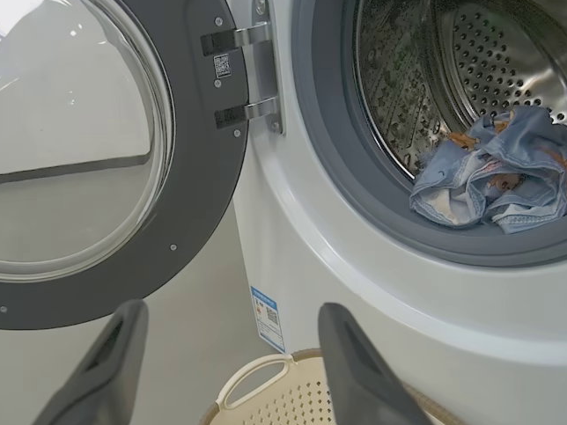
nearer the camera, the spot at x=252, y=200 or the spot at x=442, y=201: the spot at x=442, y=201
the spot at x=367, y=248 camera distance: 0.462 metres
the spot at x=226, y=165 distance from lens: 0.478 metres
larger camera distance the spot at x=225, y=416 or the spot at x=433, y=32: the spot at x=433, y=32
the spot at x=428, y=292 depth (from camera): 0.422 metres
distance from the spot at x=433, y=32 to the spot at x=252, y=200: 0.326 metres
